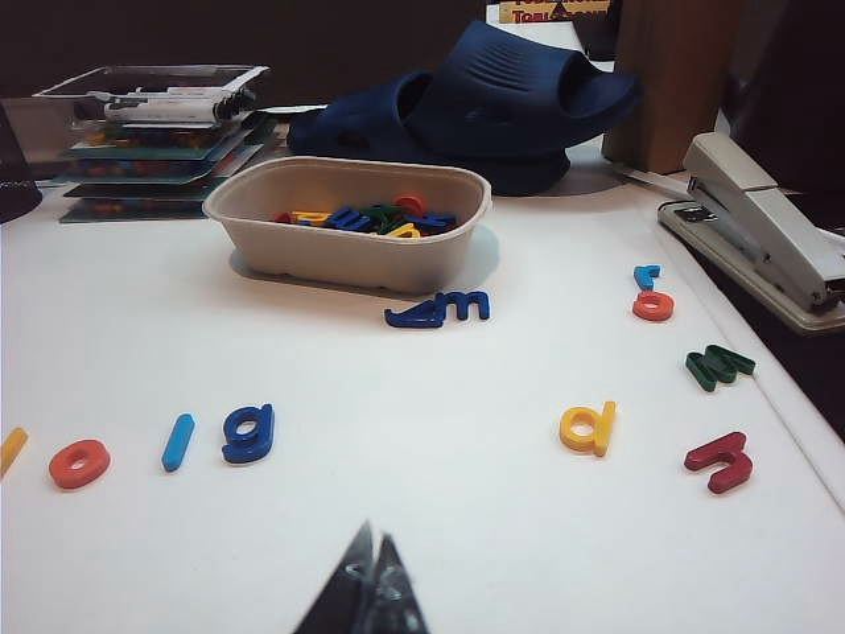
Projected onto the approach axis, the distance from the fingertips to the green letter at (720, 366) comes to 192 mm.
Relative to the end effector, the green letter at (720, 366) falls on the right.
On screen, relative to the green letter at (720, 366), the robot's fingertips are lower.
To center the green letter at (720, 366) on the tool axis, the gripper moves 155 mm right and 103 mm down.
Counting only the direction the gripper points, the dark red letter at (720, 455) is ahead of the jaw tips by 134 mm.
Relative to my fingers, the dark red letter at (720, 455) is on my right.
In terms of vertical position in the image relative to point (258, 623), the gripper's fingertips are further up.
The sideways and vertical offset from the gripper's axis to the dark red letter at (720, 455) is 133 mm right and 109 mm down.
